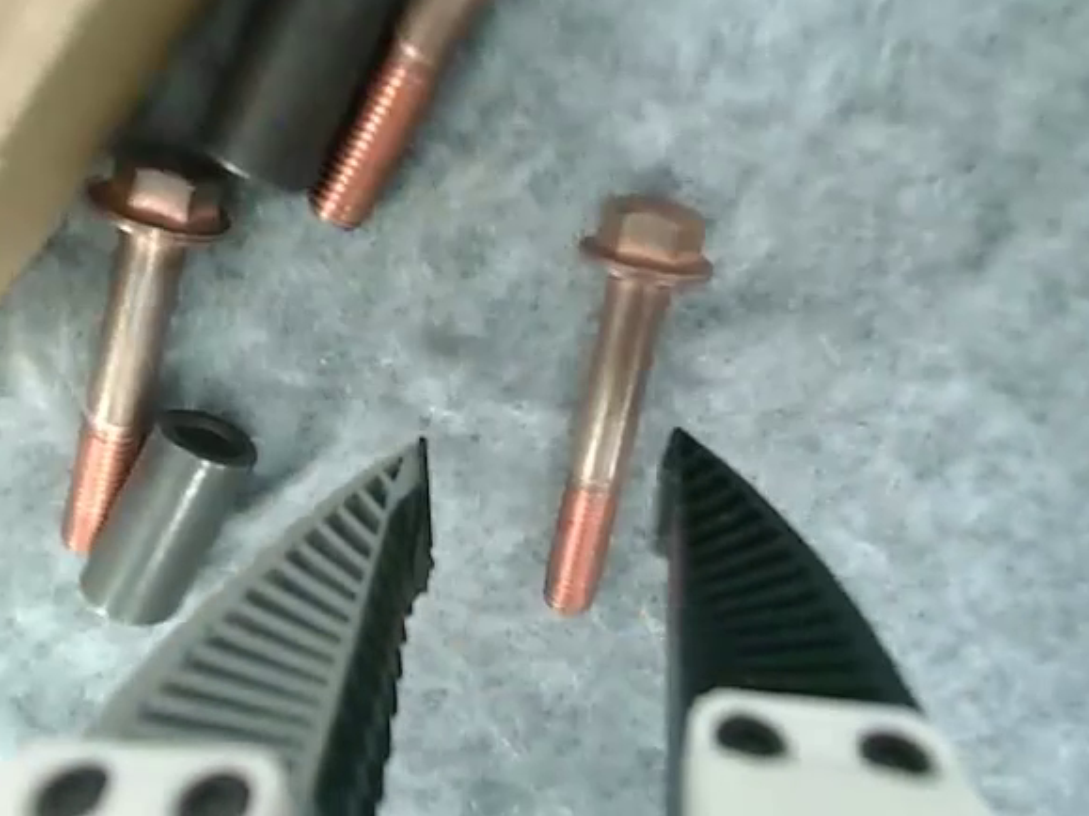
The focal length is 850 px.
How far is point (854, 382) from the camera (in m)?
0.14
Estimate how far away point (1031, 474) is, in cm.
15.0
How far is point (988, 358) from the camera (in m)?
0.14
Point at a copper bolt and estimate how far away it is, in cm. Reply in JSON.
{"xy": [377, 149], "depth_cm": 12.8}
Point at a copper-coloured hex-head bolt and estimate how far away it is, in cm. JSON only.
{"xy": [647, 243], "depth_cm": 12.8}
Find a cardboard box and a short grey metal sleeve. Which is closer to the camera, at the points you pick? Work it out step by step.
Cardboard box: pixel (55, 14), depth ~ 9.2 cm
Short grey metal sleeve: pixel (158, 534), depth ~ 14.1 cm
Depths: 9.2 < 14.1
Closer: cardboard box
